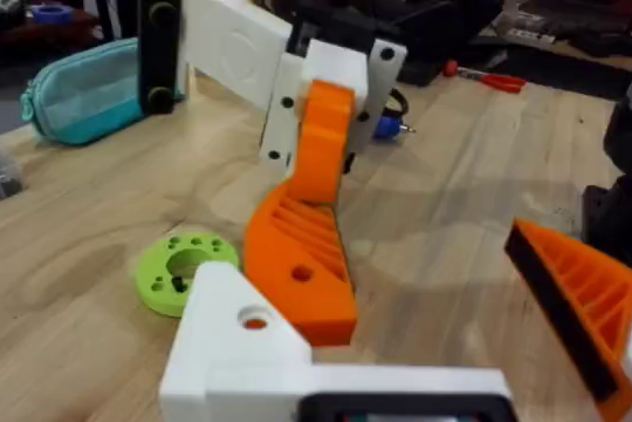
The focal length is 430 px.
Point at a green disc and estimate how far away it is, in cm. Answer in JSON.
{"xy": [173, 257], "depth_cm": 38.0}
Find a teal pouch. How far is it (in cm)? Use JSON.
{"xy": [80, 97], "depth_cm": 55.0}
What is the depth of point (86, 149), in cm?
55.4
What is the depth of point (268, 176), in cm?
52.9
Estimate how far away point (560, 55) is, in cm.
104.1
